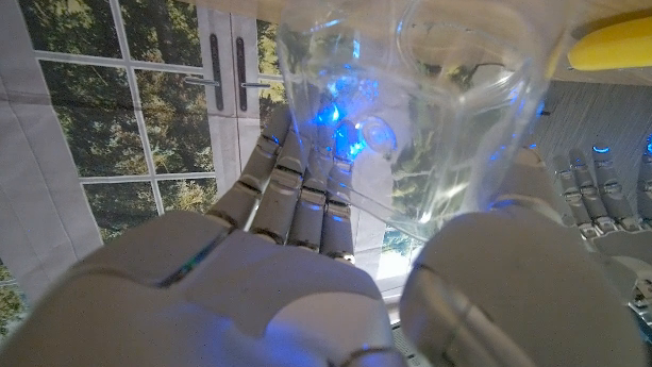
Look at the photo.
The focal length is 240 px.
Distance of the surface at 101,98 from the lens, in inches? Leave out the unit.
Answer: 17.1
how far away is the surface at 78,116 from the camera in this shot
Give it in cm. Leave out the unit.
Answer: 43.3
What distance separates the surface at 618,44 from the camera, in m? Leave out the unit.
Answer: 0.199
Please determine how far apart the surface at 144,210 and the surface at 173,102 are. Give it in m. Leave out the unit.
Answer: 0.225
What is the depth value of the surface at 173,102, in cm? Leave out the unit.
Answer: 47.1
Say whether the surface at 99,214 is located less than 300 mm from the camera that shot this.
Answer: no
